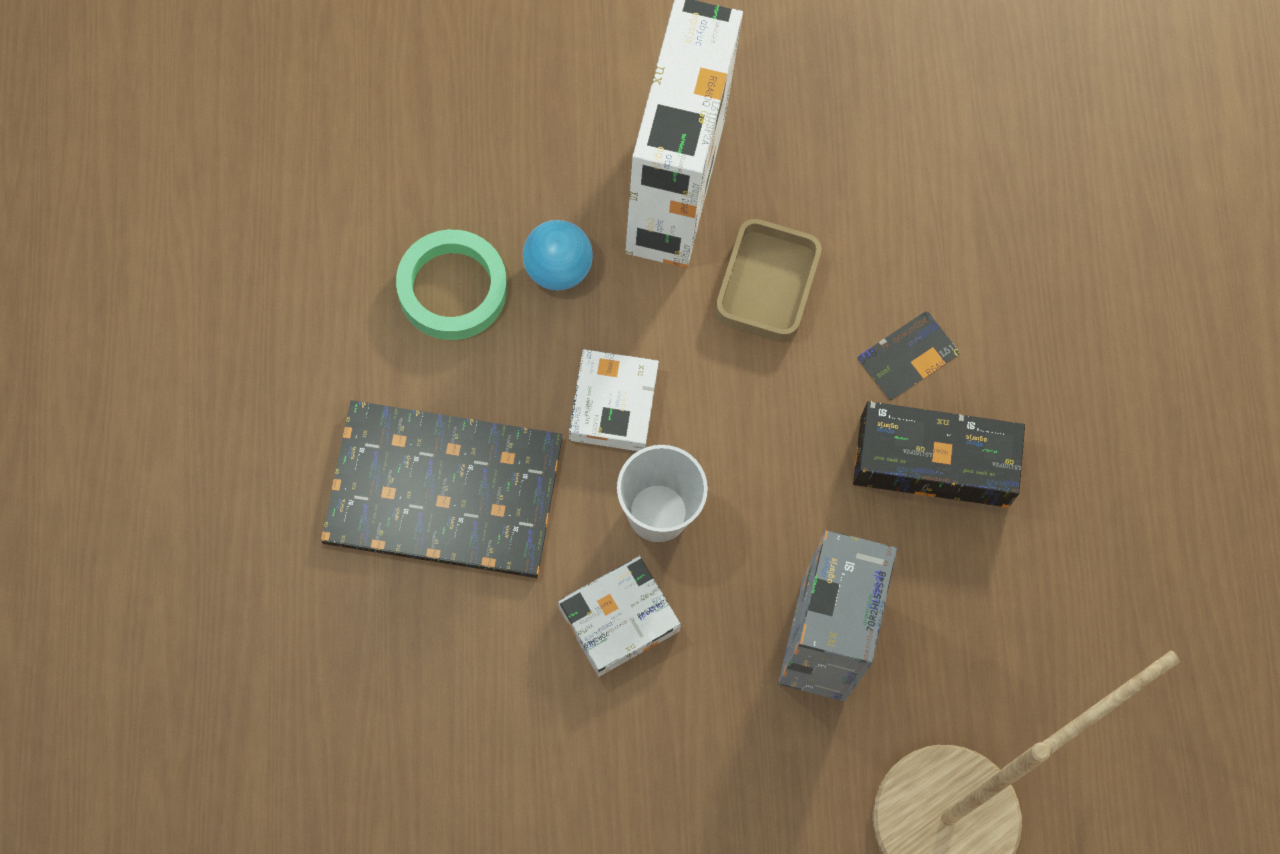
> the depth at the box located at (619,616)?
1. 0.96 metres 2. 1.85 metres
2. 1.85 metres
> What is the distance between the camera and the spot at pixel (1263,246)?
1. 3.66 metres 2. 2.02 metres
2. 2.02 metres
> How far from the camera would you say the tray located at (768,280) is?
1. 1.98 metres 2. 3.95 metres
1. 1.98 metres
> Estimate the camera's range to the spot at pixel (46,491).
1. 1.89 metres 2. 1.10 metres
1. 1.89 metres
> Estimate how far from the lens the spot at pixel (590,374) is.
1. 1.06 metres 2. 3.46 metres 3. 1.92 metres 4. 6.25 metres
3. 1.92 metres
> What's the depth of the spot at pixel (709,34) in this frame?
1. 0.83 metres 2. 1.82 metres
2. 1.82 metres
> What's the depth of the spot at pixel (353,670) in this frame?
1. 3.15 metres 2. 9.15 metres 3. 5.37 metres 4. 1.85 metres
4. 1.85 metres
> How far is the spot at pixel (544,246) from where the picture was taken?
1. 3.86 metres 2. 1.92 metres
2. 1.92 metres
